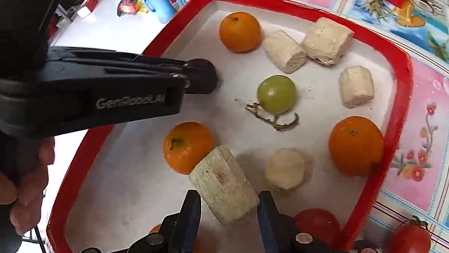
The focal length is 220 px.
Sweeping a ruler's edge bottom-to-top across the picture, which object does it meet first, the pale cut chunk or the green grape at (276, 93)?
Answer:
the pale cut chunk
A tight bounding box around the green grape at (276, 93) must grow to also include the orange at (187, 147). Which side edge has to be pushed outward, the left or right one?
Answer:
left
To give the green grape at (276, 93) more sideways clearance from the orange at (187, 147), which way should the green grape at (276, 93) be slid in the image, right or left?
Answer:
right
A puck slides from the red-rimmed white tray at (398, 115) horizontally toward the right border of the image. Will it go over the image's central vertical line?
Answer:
no
